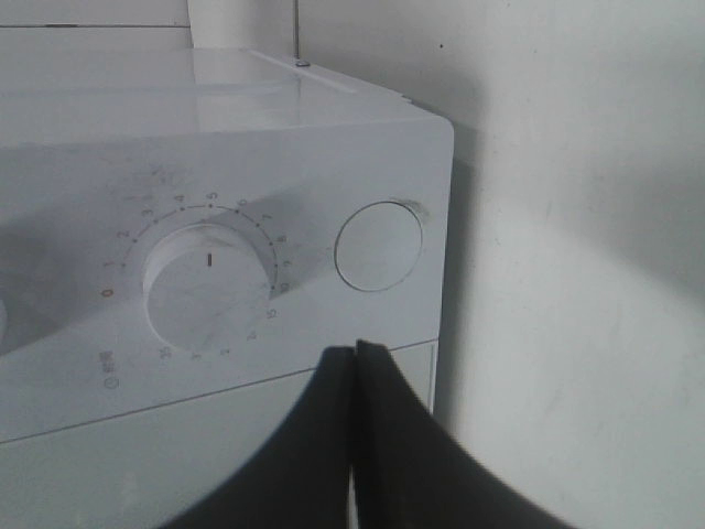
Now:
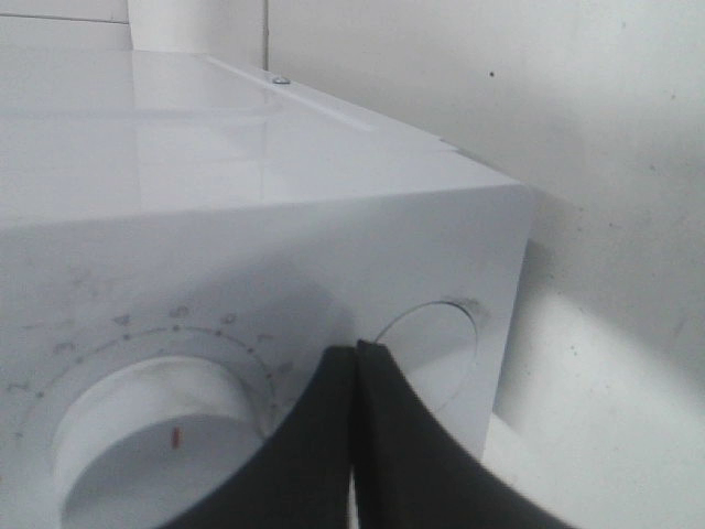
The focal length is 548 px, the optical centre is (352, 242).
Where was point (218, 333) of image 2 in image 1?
[236, 211]
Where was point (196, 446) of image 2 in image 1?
[223, 270]
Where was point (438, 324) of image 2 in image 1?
[390, 218]
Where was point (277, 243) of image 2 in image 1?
[270, 154]
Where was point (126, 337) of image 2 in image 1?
[181, 209]
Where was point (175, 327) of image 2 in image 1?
[210, 205]
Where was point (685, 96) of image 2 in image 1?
[542, 48]
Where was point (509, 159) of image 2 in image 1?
[455, 107]
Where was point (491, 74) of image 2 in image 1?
[441, 46]
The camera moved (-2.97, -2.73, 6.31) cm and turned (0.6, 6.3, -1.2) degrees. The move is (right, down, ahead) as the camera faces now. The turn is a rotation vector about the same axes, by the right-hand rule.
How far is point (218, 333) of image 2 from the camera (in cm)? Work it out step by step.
Match in image 1: (236, 211)
Lens distortion: small
Corrected for the turn = (236, 211) rotated by (-0.6, -6.3, 1.2) degrees = (172, 213)
Shift in y = 213 - 333 = -120 px
Pixels from centre = 213 - 242 = -29 px
Depth = (focal length * move down - pixels from centre * move ahead) / shift = (548 * (-2.73) - (-29) * 6.31) / (-120) = (-1496.04 - (-182.99)) / (-120) = -1313.05 / (-120) = 10.9 cm
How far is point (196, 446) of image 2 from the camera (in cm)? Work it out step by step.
Match in image 1: (223, 270)
Lens distortion: small
Corrected for the turn = (223, 270) rotated by (-0.6, -6.3, 1.2) degrees = (157, 273)
Shift in y = 273 - 446 = -173 px
Pixels from centre = 273 - 242 = 31 px
Depth = (focal length * move down - pixels from centre * move ahead) / shift = (548 * (-2.73) - 31 * 6.31) / (-173) = (-1496.04 - 195.61) / (-173) = -1691.65 / (-173) = 9.8 cm
